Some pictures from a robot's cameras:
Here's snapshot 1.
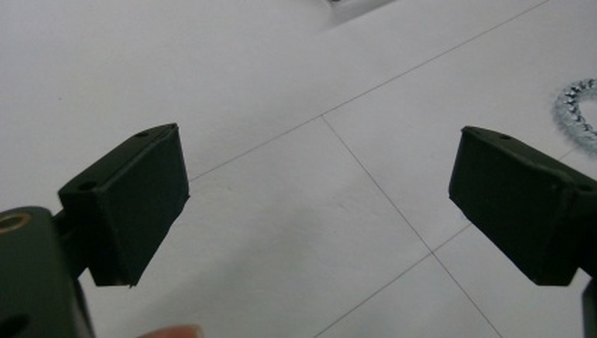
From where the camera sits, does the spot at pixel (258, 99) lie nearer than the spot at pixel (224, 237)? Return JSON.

{"result": false}

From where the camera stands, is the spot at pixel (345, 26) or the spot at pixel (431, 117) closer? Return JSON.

{"result": "spot at pixel (431, 117)"}

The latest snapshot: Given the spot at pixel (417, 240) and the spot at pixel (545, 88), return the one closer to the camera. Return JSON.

{"result": "spot at pixel (417, 240)"}

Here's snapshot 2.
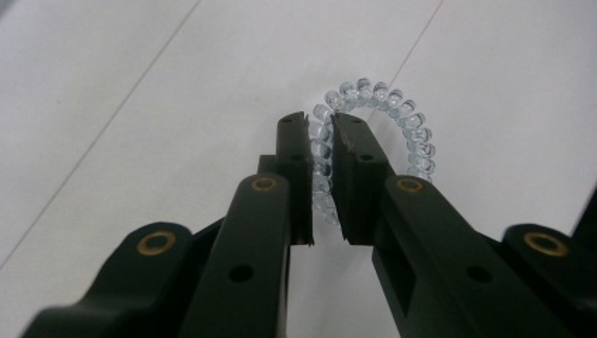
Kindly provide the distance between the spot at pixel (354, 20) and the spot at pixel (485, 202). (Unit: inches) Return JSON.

{"result_in": 4.0}

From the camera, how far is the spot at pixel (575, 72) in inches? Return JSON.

{"result_in": 5.9}

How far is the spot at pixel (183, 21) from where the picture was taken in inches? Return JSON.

{"result_in": 5.1}

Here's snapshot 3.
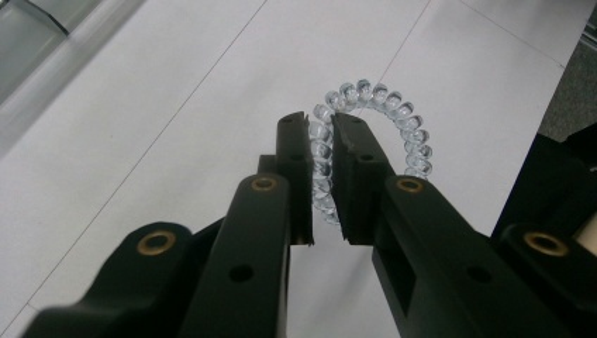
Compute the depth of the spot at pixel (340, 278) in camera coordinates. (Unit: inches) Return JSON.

{"result_in": 6.8}

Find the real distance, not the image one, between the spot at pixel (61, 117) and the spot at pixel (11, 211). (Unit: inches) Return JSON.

{"result_in": 2.2}

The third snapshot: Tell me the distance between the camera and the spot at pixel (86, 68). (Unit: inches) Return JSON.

{"result_in": 7.0}

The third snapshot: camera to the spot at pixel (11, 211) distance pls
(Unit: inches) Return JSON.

{"result_in": 6.3}

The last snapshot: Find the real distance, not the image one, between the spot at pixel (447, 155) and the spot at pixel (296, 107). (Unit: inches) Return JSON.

{"result_in": 4.0}

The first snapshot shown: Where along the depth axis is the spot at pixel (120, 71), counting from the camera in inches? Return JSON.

{"result_in": 7.6}

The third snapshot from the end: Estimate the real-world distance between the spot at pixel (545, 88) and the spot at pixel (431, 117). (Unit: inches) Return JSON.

{"result_in": 3.1}

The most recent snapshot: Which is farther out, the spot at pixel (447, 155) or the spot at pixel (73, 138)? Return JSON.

{"result": "spot at pixel (447, 155)"}

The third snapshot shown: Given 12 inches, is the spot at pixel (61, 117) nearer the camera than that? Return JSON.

{"result": true}

